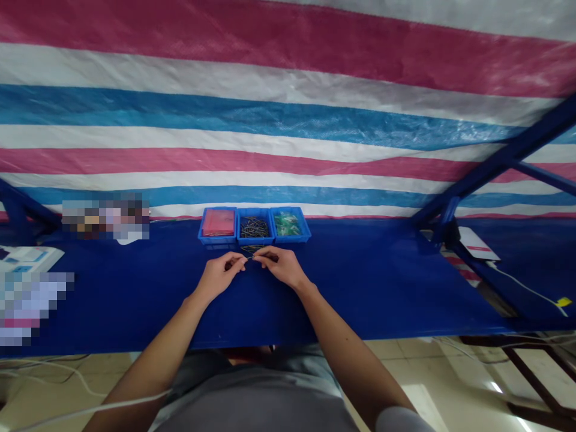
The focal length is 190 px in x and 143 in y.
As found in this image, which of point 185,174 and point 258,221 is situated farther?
point 258,221

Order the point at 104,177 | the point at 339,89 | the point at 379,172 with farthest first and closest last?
the point at 379,172
the point at 104,177
the point at 339,89

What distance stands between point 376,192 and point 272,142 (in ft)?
1.199

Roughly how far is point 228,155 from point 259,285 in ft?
1.340

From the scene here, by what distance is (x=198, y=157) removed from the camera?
431 millimetres

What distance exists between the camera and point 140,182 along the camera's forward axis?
1.409 feet

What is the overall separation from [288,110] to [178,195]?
1.258 feet

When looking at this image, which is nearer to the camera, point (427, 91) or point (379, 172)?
point (427, 91)

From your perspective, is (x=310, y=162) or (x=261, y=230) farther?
(x=261, y=230)

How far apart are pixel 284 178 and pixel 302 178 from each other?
1.97 inches

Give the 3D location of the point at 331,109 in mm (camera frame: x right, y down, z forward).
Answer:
(79, -265, 369)

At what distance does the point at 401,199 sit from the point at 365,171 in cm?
18.4

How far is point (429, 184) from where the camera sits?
569 mm

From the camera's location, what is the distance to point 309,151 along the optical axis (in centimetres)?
42.9

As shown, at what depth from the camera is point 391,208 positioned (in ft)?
2.151

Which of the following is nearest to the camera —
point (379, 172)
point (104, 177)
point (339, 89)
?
point (339, 89)

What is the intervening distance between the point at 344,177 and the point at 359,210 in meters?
0.176

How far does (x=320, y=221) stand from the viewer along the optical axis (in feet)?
2.128

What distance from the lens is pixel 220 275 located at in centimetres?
37.4

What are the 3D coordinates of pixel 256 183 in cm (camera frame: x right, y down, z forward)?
(-9.2, -12.1, 52.2)

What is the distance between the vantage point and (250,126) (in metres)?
0.375

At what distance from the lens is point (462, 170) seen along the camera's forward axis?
0.535 metres

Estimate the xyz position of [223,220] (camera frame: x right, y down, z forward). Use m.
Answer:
(-0.183, 0.016, 0.506)
